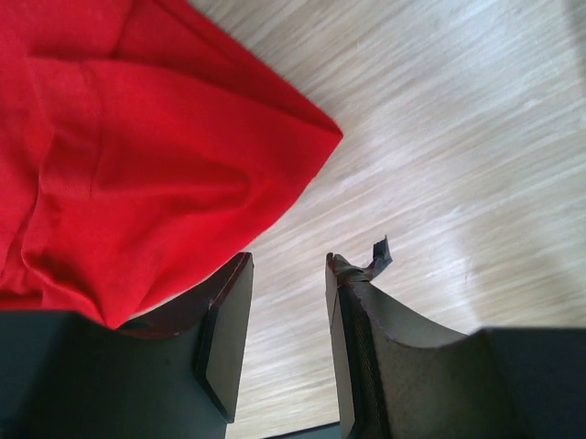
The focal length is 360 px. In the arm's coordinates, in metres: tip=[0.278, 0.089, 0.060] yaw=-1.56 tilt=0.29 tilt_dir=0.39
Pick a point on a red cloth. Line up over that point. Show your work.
Red cloth: pixel (156, 146)
Where the gripper would land: (299, 199)
Error right in the picture ≈ -0.070 m
Error up in the picture ≈ 0.030 m
Picture right, in the arm's axes = (cos(yaw), sin(yaw)) = (cos(-1.56), sin(-1.56)) = (0.011, -1.000)
Picture up, in the arm's axes = (-sin(yaw), cos(yaw)) = (1.000, 0.011)
Move = error right × picture right + error up × picture up = -0.070 × (0.011, -1.000) + 0.030 × (1.000, 0.011) = (0.029, 0.070) m
Target = tip + move = (0.278, 0.089) + (0.029, 0.070) = (0.307, 0.159) m
Distance to move = √(0.029² + 0.070²) = 0.076 m
Lined up before the move (within 0.02 m)? 0.076 ≥ 0.02, so no
